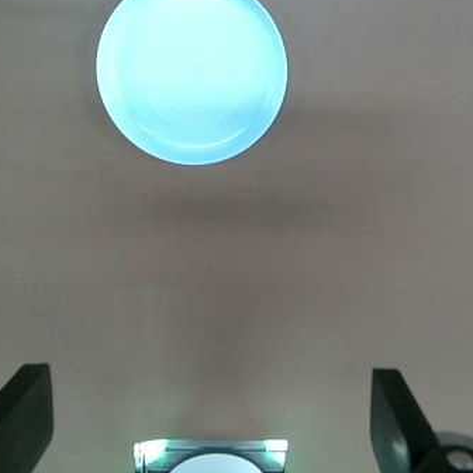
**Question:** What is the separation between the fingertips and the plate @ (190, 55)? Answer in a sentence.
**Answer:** The separation between the fingertips and the plate @ (190, 55) measures 42.5 cm.

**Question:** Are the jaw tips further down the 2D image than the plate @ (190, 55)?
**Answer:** Yes.

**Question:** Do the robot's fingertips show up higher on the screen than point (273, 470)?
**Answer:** Yes.

